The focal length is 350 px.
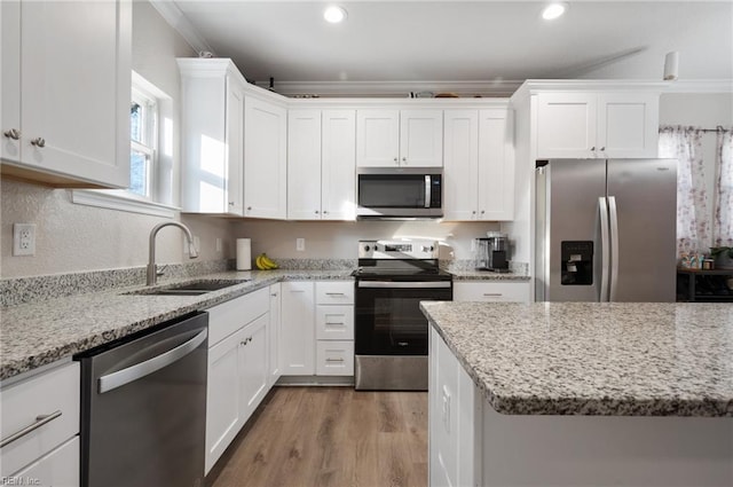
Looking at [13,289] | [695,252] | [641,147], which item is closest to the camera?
[13,289]

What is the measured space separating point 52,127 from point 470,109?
2766 mm

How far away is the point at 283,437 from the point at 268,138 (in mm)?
2201

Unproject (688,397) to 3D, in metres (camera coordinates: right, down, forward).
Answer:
(0.47, 0.22, 0.50)

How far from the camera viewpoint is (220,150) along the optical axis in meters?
2.48

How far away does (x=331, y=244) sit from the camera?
131 inches

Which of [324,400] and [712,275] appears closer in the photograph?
[324,400]

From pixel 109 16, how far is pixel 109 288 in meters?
1.20

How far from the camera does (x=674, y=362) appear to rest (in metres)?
0.65

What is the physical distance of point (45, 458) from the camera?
75cm

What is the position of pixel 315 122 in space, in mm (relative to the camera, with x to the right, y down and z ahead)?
(-437, -1042, 2977)

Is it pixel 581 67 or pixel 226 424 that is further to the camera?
pixel 581 67

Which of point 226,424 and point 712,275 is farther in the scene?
point 712,275

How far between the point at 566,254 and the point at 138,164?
9.54 feet

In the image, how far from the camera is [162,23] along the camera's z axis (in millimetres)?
2219

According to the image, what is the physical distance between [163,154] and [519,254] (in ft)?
9.07

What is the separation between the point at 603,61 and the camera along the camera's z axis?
2.88 m

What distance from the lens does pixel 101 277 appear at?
1.69 m

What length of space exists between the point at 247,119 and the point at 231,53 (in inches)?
23.1

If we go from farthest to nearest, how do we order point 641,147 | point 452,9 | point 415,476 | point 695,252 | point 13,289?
point 695,252 → point 641,147 → point 452,9 → point 415,476 → point 13,289

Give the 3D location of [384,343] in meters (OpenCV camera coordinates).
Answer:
(0.14, 0.77, 2.68)

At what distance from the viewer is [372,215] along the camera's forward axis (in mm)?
2949

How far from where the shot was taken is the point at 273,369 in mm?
2520
